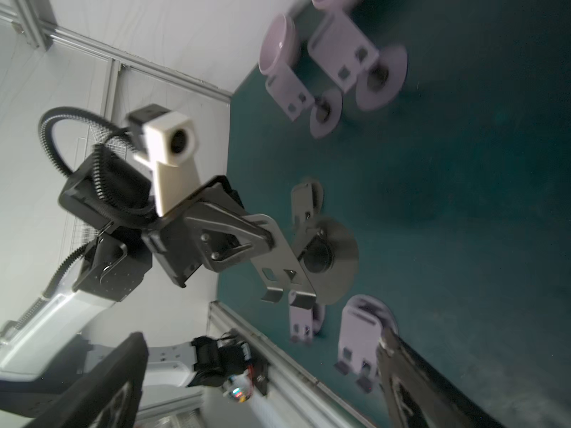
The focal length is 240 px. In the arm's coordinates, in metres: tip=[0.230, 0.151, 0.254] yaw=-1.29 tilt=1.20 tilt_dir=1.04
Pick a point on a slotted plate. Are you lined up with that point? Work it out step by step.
Slotted plate: pixel (342, 51)
Going straight down, the gripper lands at: (514, 313)
Gap right in the image ≈ -0.080 m
Gap up in the image ≈ 0.299 m
Image right, in the arm's axes = (cos(yaw), sin(yaw)) = (cos(-1.29), sin(-1.29)) = (0.277, -0.961)
Image up, in the arm's axes = (-sin(yaw), cos(yaw)) = (0.961, 0.277)
Move = gap right × image right + gap up × image up = -0.080 × (0.277, -0.961) + 0.299 × (0.961, 0.277) = (0.265, 0.160) m
Goal = tip + move = (0.230, 0.151) + (0.265, 0.160) = (0.495, 0.311) m
Length of the move = √(0.265² + 0.160²) = 0.310 m
Lined up (within 0.02 m)? 0.310 ≥ 0.02, so no
